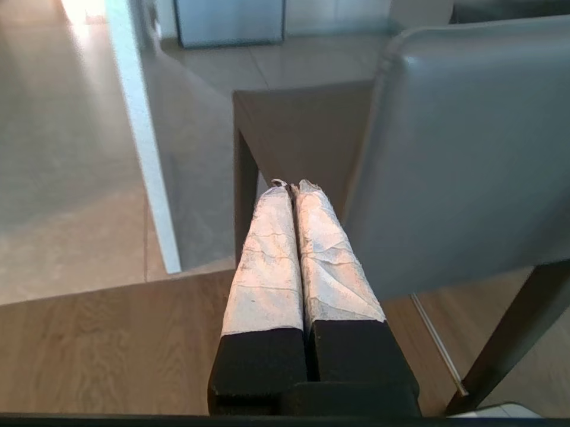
- Which is closest to the camera between the spot at pixel (86, 300) and the spot at pixel (216, 218)?
- The spot at pixel (86, 300)
- Which has more distance from the camera: the spot at pixel (21, 32) or the spot at pixel (464, 139)?
- The spot at pixel (21, 32)
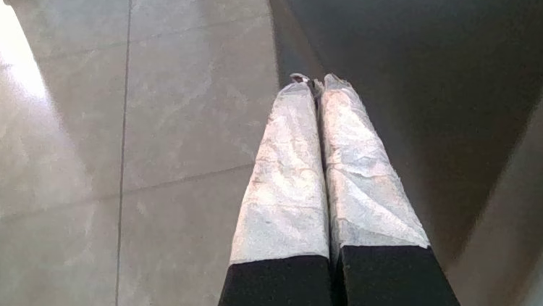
- Which is closest to the camera between the spot at pixel (154, 294) and the spot at pixel (194, 25)?
- The spot at pixel (154, 294)
- Which has more distance from the camera: the spot at pixel (40, 143) or the spot at pixel (46, 69)?
- The spot at pixel (46, 69)
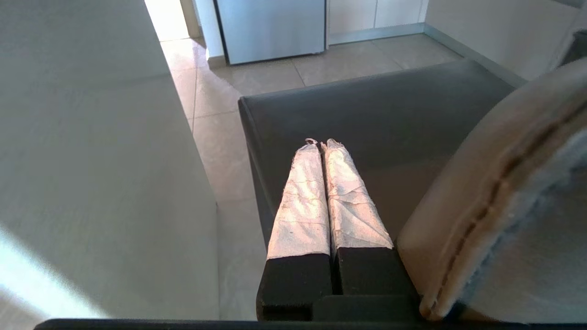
- Which is closest to the camera between the spot at pixel (202, 239) and the spot at pixel (171, 25)?
- The spot at pixel (202, 239)
- Which has more distance from the camera: the spot at pixel (150, 79) or the spot at pixel (228, 30)?
- The spot at pixel (228, 30)
